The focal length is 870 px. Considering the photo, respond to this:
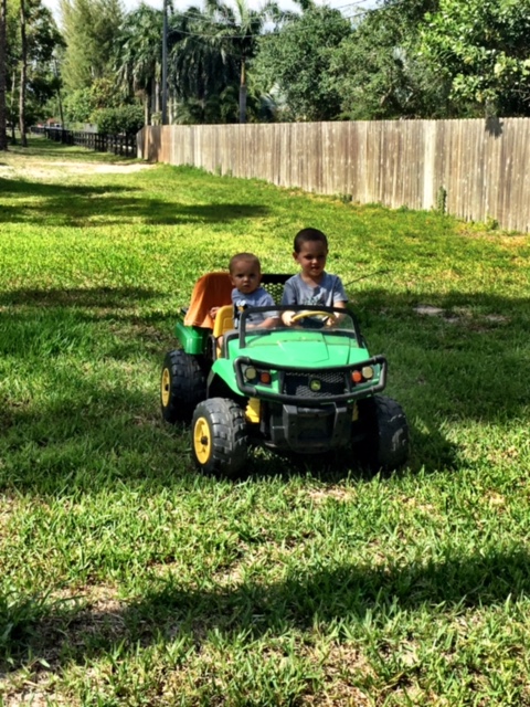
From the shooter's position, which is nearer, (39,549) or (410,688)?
(410,688)

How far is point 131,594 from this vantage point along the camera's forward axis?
9.66ft

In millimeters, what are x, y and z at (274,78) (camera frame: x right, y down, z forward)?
(525, -15338, 48562)

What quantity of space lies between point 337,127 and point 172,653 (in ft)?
59.7

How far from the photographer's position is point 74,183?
22984 mm

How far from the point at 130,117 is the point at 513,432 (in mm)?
61542

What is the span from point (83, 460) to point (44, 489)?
35cm

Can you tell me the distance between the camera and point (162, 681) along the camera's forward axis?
2.50 metres

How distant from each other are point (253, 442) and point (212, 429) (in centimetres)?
23

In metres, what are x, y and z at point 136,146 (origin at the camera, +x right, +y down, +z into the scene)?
(-6.47, -10.42, 43.72)

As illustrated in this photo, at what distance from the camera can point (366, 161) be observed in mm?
18328

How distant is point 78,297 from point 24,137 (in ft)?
139

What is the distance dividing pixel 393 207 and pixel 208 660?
15.4 meters

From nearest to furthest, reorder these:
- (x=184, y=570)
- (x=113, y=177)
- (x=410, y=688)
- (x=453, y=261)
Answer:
1. (x=410, y=688)
2. (x=184, y=570)
3. (x=453, y=261)
4. (x=113, y=177)

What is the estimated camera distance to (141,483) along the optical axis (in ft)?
12.6

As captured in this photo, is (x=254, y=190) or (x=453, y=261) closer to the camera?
(x=453, y=261)

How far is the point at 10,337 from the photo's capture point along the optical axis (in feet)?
20.2

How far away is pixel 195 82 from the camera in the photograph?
59344 mm

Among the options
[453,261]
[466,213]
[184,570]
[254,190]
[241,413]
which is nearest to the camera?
[184,570]

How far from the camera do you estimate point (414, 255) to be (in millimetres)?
10992

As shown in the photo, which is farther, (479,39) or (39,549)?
(479,39)

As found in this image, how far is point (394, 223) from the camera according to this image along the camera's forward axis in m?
14.5

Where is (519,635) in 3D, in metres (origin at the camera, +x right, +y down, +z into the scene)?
(0.80, 0.89, 2.73)
